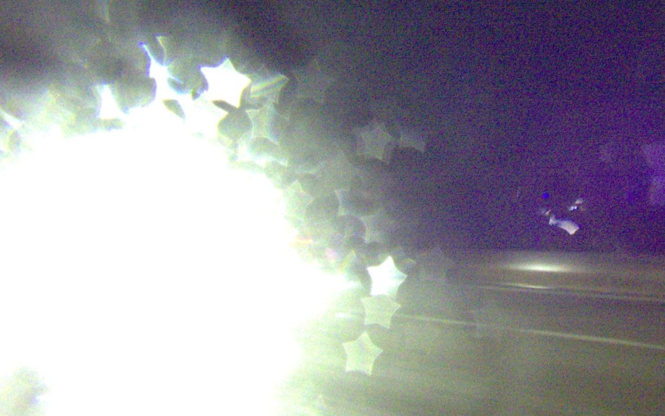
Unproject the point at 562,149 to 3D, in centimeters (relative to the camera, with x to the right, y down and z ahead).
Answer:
(1667, -410, 4096)

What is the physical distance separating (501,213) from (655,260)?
34.3 metres

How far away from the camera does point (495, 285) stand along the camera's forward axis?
41.6 ft

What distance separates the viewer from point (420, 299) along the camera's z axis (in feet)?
35.5

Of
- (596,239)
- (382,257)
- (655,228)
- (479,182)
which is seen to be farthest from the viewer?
(479,182)

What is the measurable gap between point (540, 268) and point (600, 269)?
1.38m

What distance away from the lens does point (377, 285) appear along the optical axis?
13.4 meters

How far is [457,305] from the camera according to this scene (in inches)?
393

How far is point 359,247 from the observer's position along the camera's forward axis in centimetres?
1678

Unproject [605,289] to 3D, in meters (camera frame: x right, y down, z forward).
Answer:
(5.48, 1.59, 11.24)

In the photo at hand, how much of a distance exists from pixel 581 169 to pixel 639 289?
32144 mm

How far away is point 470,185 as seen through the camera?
44115mm

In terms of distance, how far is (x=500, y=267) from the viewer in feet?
43.6

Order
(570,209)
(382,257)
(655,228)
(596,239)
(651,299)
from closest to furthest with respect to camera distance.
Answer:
(651,299), (655,228), (596,239), (382,257), (570,209)

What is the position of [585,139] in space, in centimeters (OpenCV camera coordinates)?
(1817, -480, 4044)

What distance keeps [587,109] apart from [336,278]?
30.8 meters

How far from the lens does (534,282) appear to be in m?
12.5

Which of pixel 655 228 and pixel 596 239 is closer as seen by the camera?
pixel 655 228

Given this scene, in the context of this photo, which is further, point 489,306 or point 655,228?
point 655,228

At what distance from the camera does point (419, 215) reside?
52.0 m

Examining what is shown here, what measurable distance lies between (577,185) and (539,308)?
3467 centimetres

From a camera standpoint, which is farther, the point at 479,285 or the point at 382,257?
the point at 382,257

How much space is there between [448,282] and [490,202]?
3237 centimetres
